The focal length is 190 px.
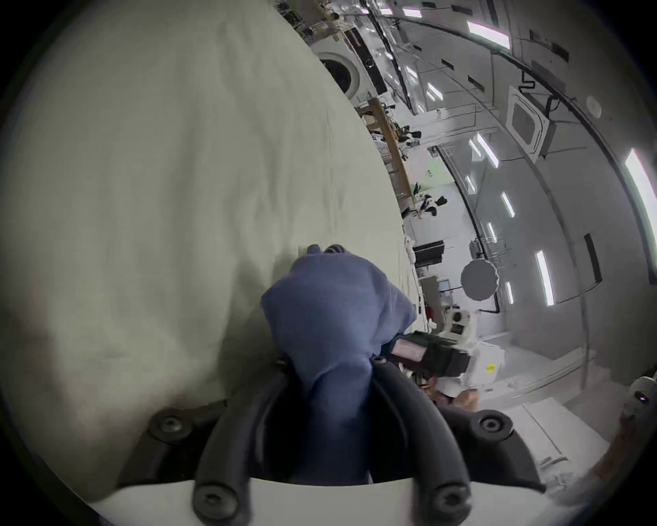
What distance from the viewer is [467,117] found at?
420.5cm

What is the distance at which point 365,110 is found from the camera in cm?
126.4

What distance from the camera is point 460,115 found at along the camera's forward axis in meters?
4.256

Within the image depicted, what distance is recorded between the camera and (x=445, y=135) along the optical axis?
5.087m

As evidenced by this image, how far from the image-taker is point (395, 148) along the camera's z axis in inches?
62.27

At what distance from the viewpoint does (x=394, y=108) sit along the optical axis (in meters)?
5.068
